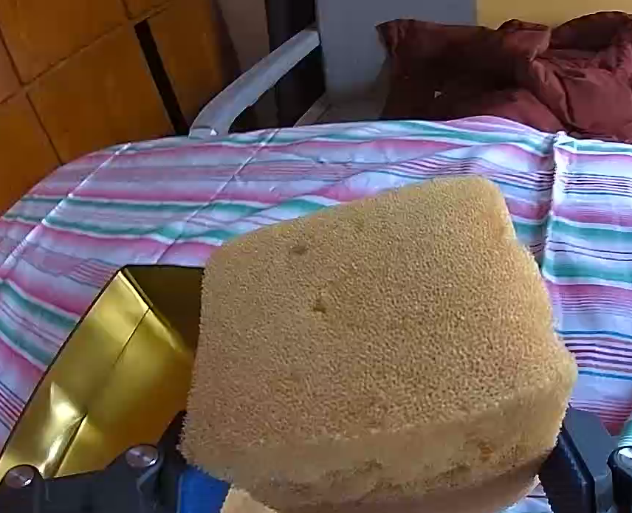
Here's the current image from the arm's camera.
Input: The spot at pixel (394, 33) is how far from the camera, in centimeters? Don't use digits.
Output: Eighty-six centimetres
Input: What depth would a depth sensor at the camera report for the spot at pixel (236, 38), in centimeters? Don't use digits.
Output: One hundred thirty-eight centimetres
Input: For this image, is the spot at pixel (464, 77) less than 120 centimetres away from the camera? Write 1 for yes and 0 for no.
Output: 1
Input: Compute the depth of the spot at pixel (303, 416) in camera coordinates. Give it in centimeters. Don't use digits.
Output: Seven centimetres
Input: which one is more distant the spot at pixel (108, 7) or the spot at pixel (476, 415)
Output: The spot at pixel (108, 7)
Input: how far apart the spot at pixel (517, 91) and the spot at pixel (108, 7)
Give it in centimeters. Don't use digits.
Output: One hundred one centimetres
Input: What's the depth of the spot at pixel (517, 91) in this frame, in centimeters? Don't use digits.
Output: Fifty-one centimetres
